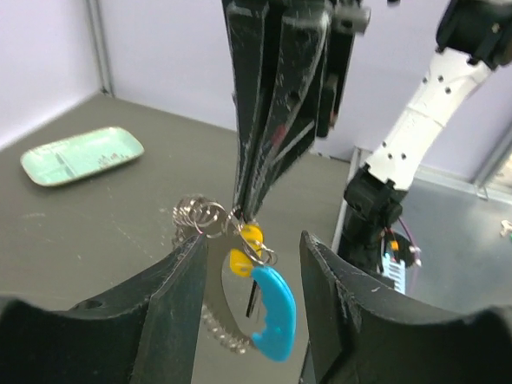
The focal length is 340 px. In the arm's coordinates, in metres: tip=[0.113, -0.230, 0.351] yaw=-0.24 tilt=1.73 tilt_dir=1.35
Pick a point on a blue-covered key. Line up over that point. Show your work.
Blue-covered key: pixel (272, 314)
Where the gripper would land: below the picture
Offset right in the picture ≈ 0.023 m
Offset up in the picture ≈ 0.025 m
Picture right, in the arm's axes = (cos(yaw), sin(yaw)) = (cos(-0.24), sin(-0.24)) = (0.971, -0.238)
Picture up, in the arm's axes = (-sin(yaw), cos(yaw)) = (0.238, 0.971)
Move = offset right * picture right + offset up * picture up = 0.023 * (0.971, -0.238) + 0.025 * (0.238, 0.971) = (0.028, 0.019) m
New position = tip + move = (0.113, -0.230) + (0.028, 0.019) = (0.141, -0.211) m
Length of the move = sqrt(0.028^2 + 0.019^2) = 0.034 m
Already lined up (within 0.02 m)? 0.034 >= 0.02, so no
